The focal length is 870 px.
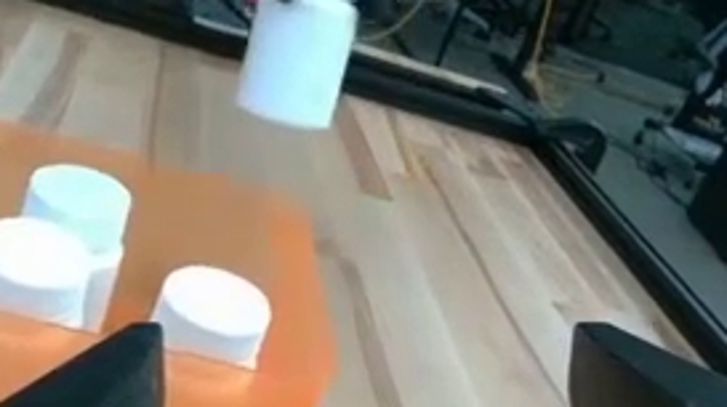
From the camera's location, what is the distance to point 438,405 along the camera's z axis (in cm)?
39.7

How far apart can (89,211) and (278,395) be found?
8.7 cm

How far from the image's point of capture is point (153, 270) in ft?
1.193

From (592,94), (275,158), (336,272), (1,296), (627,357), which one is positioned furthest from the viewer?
(592,94)

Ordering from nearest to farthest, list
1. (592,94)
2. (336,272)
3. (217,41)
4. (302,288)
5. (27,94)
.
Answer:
(302,288)
(336,272)
(27,94)
(217,41)
(592,94)

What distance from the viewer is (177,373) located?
0.801 feet

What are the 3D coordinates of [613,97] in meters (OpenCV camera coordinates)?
(1.212, -0.517, 4.352)

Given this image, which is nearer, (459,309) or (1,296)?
(1,296)

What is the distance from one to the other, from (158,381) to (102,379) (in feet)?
0.048

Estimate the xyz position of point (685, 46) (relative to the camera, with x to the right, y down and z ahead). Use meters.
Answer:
(1.502, -0.734, 4.200)

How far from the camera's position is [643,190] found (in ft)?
12.395

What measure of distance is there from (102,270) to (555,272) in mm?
372

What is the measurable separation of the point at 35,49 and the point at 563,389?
41.0 centimetres

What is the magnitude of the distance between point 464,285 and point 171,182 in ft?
0.736

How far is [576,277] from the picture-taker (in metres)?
0.586

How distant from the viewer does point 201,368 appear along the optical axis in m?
0.245

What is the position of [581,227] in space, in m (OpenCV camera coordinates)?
(0.164, 0.019, 0.674)

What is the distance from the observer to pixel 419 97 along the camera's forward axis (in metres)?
0.786

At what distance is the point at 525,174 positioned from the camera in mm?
743

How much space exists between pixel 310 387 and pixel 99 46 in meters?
0.459

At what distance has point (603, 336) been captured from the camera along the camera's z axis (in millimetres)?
102

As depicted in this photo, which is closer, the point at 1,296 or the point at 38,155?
the point at 1,296
